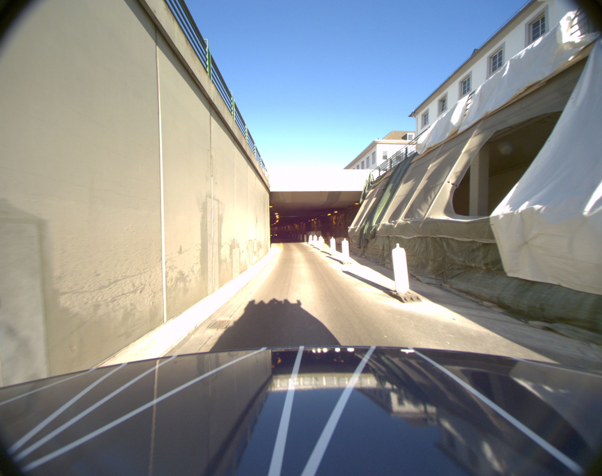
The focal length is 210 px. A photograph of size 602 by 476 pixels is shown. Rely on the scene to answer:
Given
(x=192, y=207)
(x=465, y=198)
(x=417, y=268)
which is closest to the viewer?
(x=192, y=207)

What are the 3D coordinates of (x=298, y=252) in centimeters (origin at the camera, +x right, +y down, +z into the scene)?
(-32, 109, 1881)

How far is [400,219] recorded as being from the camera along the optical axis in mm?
8710

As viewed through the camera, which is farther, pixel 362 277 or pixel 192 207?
pixel 362 277

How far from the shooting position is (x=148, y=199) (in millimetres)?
3287

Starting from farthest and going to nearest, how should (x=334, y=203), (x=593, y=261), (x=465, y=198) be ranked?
(x=334, y=203)
(x=465, y=198)
(x=593, y=261)

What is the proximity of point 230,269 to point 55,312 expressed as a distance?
4.97 meters

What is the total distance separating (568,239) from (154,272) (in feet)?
20.1

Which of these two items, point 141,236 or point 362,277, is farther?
point 362,277

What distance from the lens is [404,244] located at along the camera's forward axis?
8.29 meters

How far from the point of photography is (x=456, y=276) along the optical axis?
559 centimetres

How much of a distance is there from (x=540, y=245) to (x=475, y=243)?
1.39 metres

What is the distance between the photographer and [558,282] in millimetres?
3249

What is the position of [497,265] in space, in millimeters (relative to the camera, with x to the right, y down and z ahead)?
(3953, 500, 4283)

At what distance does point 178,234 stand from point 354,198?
1671 cm

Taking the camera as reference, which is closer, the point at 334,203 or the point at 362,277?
the point at 362,277

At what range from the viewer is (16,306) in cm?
176

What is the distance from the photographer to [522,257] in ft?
12.4

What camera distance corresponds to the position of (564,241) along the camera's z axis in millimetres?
3009

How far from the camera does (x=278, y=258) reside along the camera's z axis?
1524cm

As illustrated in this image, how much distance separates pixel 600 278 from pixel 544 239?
2.50 feet

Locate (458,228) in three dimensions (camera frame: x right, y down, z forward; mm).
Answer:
(3700, -289, 5018)

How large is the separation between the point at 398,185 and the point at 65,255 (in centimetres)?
1215
